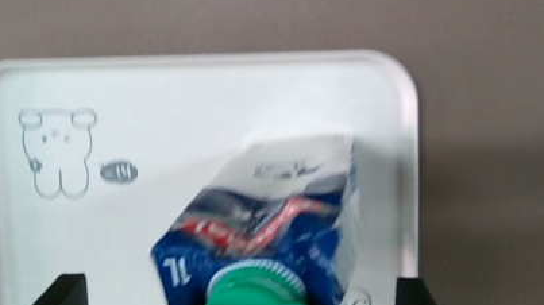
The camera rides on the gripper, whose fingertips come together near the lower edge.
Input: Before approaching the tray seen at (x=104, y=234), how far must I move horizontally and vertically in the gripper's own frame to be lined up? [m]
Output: 0.113 m to the left, then 0.059 m down
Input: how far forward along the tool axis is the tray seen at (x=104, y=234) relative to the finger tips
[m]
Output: 0.203 m
